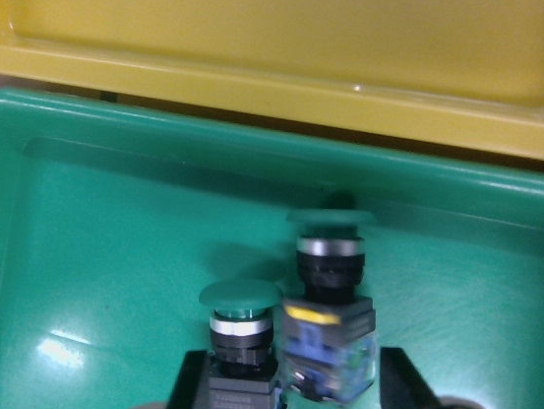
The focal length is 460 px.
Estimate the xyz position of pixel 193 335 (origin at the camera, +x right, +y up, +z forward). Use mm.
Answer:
(-41, -68, 235)

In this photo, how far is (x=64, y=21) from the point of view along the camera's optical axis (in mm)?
249

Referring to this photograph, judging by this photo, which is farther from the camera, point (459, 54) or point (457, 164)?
point (459, 54)

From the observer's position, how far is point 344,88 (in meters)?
0.214

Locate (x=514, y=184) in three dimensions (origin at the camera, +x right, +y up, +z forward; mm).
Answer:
(95, 8, 182)

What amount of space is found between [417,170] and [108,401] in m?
0.198

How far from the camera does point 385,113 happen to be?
0.187 m

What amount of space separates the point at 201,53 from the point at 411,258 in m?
0.145

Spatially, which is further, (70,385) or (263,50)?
(70,385)

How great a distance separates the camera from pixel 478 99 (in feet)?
0.680

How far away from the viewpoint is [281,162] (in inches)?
8.16

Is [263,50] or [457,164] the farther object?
[263,50]

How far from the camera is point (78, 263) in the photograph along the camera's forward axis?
248 mm

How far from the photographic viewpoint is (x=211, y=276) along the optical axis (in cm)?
23.3

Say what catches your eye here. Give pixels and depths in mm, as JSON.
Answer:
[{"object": "yellow tray", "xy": [237, 29], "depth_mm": 230}, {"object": "green tray", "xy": [90, 266], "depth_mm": 246}]

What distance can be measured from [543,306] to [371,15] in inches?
5.99

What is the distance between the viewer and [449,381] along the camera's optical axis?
21.0 cm

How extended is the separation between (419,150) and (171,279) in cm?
13.7
